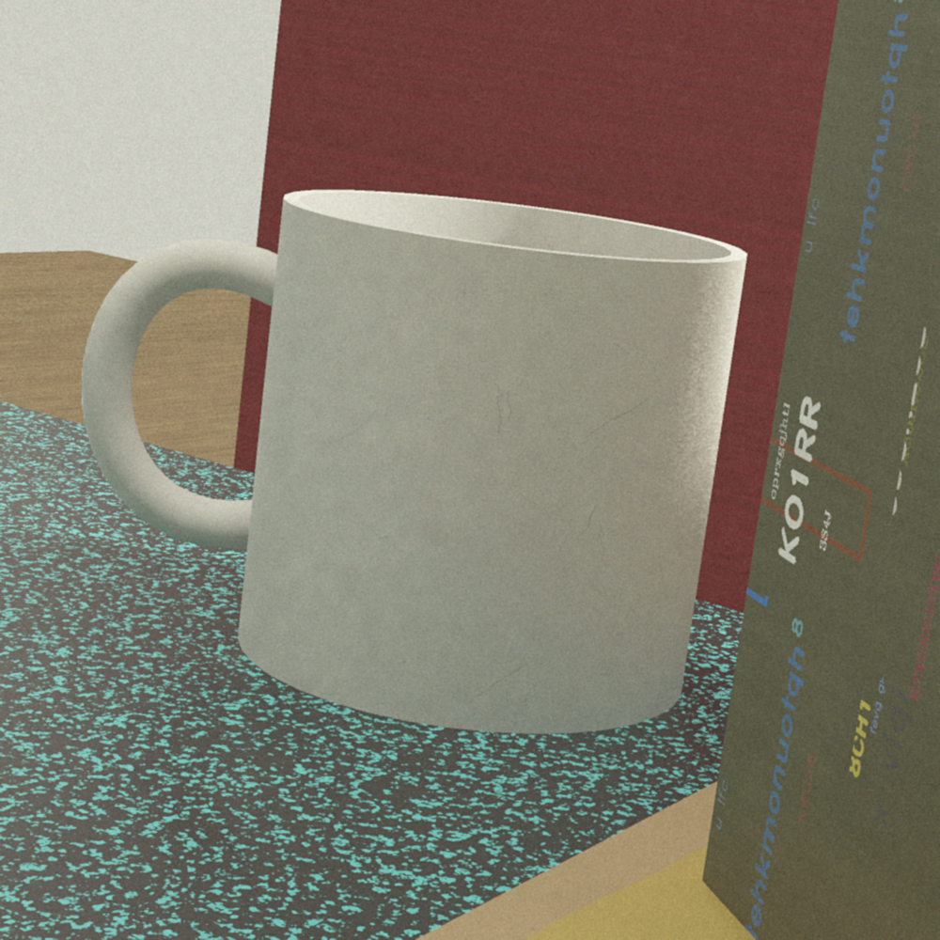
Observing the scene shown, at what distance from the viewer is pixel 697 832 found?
34.5 cm

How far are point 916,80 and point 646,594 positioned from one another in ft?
0.481

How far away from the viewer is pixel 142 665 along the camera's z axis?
0.403 m

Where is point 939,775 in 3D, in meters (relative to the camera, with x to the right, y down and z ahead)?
(0.057, 0.037, 0.258)

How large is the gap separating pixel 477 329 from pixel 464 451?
0.072 ft

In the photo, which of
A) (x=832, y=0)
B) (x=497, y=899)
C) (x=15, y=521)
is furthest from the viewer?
(x=832, y=0)

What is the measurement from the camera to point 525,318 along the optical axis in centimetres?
37.4

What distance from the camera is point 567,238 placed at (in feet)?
1.496

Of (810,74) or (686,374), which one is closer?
(686,374)

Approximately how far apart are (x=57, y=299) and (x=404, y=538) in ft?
16.974

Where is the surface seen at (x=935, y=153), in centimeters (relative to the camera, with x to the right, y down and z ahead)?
(5.9, -4.0, 26.7)

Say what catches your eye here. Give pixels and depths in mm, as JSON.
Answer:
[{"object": "mug", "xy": [455, 452], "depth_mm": 379}]

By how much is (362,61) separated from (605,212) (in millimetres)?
132

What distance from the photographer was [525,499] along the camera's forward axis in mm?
381

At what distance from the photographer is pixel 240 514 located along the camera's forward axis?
425 mm

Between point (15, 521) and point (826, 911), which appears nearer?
point (826, 911)

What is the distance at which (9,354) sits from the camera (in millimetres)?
4590

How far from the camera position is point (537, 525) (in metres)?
0.382
